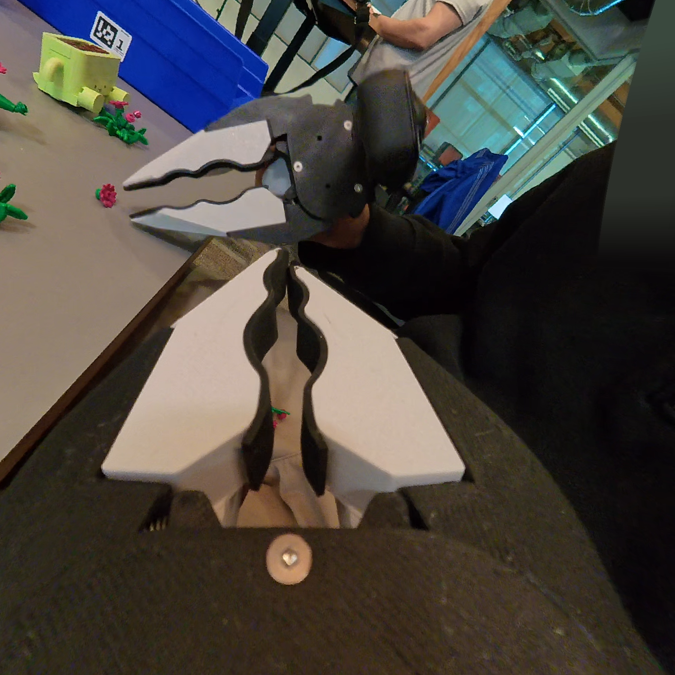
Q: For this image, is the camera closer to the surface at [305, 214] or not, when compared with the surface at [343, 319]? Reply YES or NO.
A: NO
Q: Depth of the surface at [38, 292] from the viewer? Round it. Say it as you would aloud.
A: six inches
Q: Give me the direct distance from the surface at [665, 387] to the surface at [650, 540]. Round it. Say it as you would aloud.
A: three inches
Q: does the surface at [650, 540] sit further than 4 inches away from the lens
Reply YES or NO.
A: YES
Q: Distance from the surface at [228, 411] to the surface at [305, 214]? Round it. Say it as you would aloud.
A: eight inches
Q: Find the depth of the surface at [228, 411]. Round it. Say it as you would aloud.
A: three inches
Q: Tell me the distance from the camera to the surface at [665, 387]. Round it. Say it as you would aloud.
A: eight inches
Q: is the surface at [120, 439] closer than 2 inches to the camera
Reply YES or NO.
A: NO
